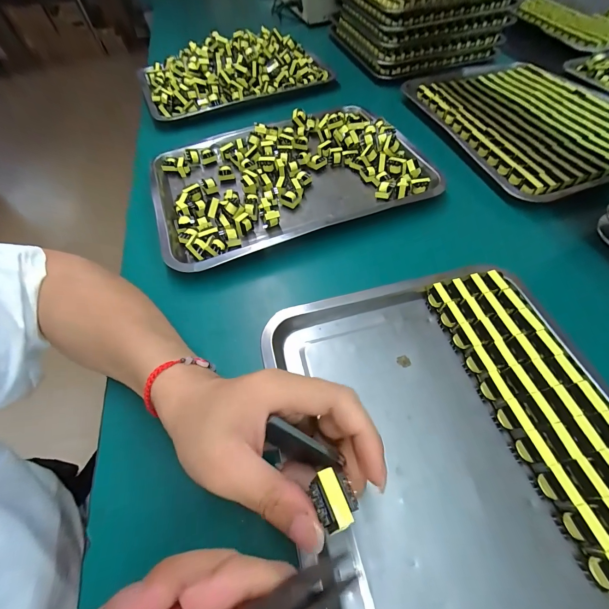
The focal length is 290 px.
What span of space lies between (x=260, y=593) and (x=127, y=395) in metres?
0.193

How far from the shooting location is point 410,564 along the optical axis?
201mm

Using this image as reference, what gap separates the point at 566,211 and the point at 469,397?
30.8 cm

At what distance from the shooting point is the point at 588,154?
40.4 centimetres

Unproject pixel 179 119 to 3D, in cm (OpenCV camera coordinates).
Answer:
(-23.5, -34.9, 54.7)

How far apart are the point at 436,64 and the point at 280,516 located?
82.5 cm

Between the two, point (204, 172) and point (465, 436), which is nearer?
point (465, 436)

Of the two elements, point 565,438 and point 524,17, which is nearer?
point 565,438

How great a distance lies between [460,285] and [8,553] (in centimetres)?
45.6

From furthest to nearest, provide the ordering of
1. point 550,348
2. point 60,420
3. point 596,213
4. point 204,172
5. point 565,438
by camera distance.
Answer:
point 60,420 → point 204,172 → point 596,213 → point 550,348 → point 565,438

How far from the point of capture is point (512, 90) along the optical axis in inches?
20.06

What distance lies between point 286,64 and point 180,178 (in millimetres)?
377

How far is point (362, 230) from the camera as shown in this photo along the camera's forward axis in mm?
368

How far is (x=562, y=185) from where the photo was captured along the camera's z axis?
37.7 cm

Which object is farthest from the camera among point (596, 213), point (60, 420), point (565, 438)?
point (60, 420)

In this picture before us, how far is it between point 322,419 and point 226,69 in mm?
674

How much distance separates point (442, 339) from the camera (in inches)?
11.49

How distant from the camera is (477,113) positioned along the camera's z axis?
484mm

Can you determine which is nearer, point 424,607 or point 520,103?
point 424,607

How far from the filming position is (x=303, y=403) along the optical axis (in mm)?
157

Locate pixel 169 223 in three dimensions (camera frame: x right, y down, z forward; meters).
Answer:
(-0.178, -0.107, 0.384)

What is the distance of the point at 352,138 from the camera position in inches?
17.21

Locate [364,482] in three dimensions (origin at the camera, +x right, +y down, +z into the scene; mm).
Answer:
(32, 97, 157)
